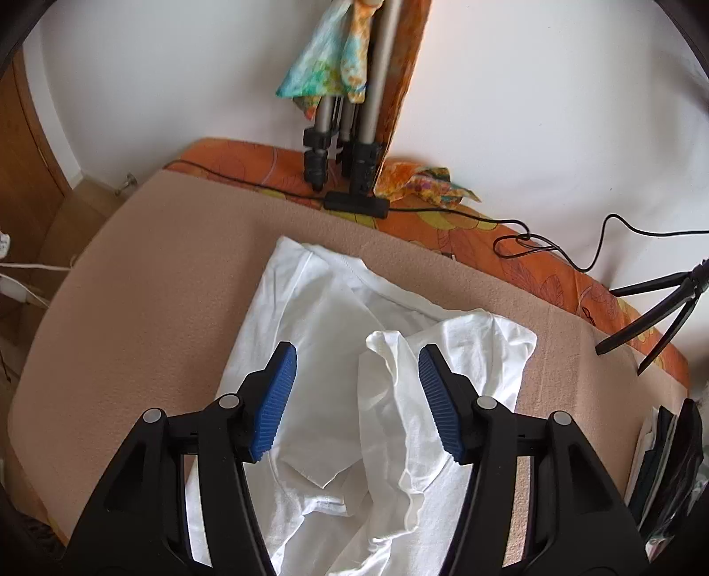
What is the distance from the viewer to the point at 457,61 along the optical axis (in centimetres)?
17.8

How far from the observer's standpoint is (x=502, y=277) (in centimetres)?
26.8

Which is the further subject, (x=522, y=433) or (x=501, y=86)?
(x=501, y=86)

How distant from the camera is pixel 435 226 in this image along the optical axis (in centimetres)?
29.2

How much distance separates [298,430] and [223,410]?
10.1cm

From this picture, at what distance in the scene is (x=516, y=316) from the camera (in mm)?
241

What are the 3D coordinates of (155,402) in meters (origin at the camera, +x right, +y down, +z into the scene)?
(-0.168, 0.100, 0.168)

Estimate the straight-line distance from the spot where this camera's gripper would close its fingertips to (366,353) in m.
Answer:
0.059

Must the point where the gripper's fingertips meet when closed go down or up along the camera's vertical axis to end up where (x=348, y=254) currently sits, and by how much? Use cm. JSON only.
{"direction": "up", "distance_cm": 6.3}

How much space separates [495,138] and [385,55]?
0.140 m

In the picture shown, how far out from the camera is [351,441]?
0.502ft

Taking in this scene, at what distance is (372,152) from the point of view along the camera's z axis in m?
0.243

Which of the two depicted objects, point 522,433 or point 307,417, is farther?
point 307,417

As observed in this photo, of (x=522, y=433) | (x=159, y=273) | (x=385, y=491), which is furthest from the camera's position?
(x=159, y=273)

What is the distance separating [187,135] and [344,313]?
18.01 inches

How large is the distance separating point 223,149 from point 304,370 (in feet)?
1.171

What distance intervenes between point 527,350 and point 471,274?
9.8 cm

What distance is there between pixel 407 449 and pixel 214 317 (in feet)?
0.605

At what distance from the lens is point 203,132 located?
365 millimetres

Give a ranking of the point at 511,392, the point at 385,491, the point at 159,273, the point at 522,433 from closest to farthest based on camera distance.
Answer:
1. the point at 522,433
2. the point at 385,491
3. the point at 511,392
4. the point at 159,273

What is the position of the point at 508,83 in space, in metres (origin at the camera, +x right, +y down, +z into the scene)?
(0.142, -0.186, 0.175)

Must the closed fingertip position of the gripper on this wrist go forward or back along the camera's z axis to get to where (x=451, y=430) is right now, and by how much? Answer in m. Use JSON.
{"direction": "back", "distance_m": 0.056}

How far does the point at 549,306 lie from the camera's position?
253 millimetres

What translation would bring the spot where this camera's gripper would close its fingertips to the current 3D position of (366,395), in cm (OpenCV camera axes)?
(0.6, 3.7, 4.1)

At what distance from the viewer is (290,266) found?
22.0cm

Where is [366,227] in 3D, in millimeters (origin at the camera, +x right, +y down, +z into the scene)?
(10, -57, 278)
